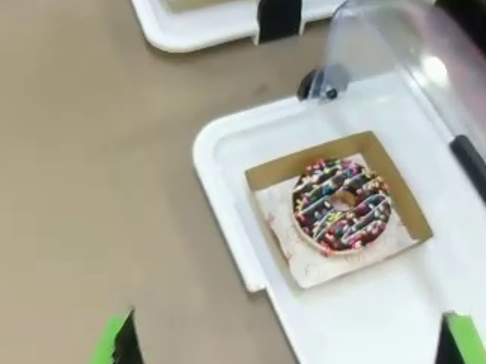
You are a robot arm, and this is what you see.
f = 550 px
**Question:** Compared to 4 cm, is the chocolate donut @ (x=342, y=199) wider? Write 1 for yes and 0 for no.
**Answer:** 1

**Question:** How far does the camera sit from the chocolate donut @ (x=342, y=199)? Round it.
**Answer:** About 51 cm

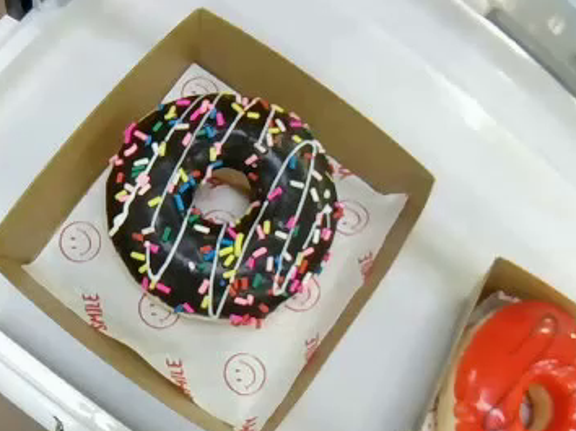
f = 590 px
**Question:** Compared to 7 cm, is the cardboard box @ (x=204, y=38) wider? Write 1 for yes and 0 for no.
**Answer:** 1

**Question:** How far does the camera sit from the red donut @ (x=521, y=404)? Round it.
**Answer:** About 23 cm

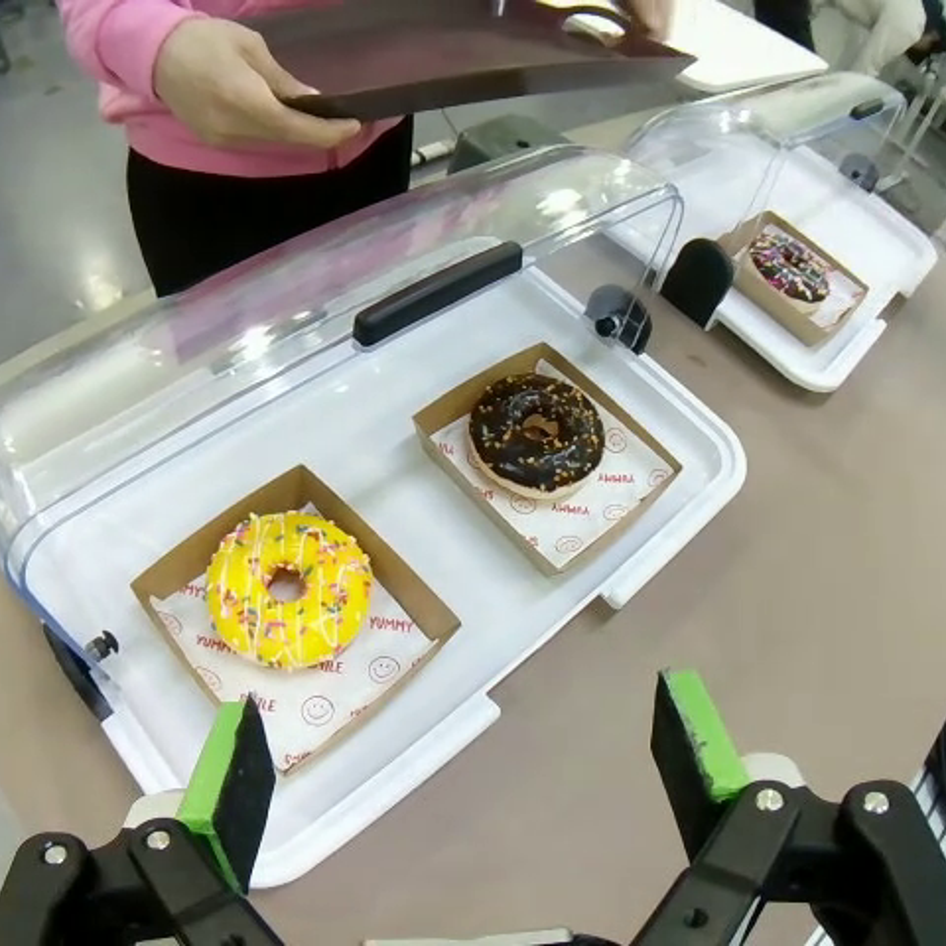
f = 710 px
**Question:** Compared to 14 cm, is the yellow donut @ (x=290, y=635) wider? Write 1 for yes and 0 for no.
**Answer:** 0

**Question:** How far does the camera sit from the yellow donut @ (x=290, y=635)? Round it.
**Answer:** About 38 cm

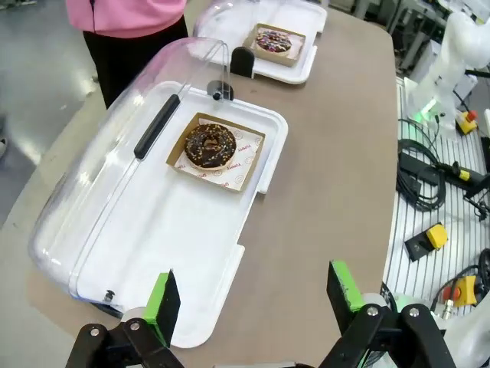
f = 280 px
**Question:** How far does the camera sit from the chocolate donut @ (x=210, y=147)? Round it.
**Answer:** About 49 cm

